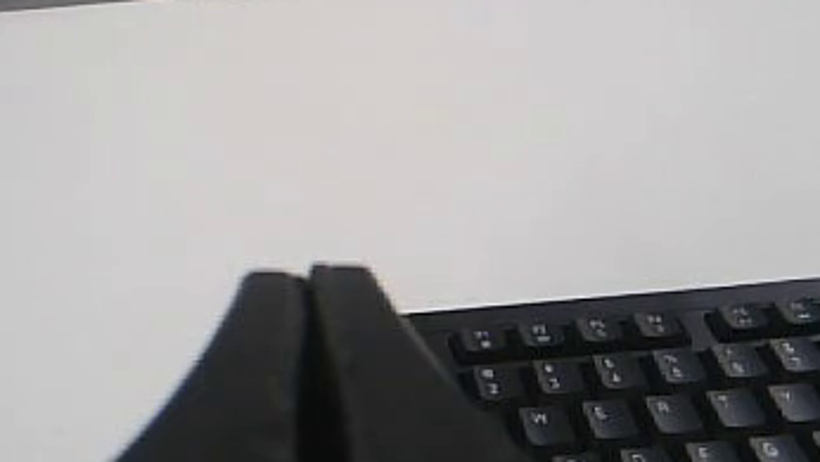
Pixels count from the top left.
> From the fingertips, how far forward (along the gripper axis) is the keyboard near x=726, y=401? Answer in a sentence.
The axial distance from the jaws to the keyboard near x=726, y=401 is 191 millimetres.
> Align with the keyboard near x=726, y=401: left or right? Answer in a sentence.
With respect to the fingers, the keyboard near x=726, y=401 is located on the right.
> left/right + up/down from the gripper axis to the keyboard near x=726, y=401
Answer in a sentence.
Move the gripper 125 millimetres to the right and 136 millimetres down.
